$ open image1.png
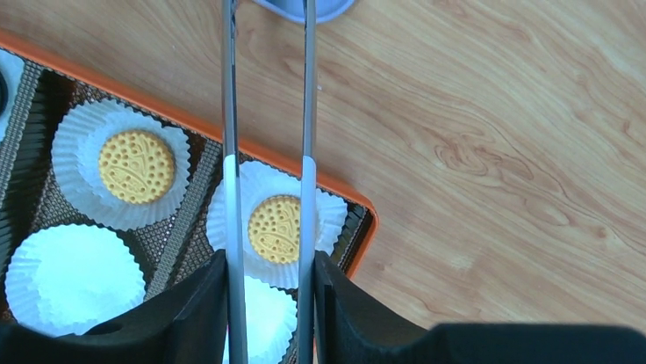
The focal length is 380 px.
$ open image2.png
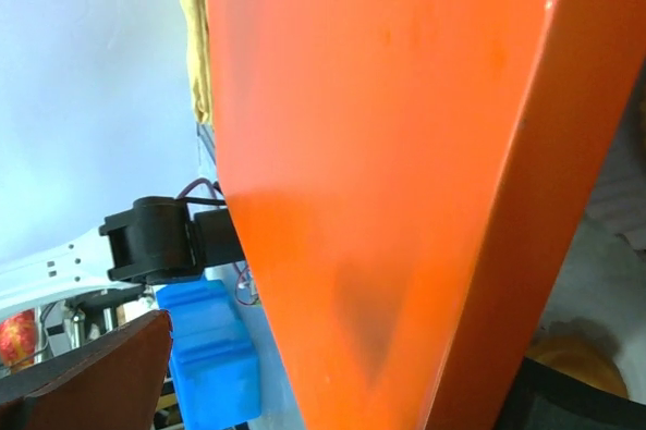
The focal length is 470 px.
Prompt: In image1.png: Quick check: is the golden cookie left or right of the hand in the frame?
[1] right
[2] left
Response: [2] left

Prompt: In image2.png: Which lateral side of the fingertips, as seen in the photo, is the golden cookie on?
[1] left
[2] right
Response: [2] right

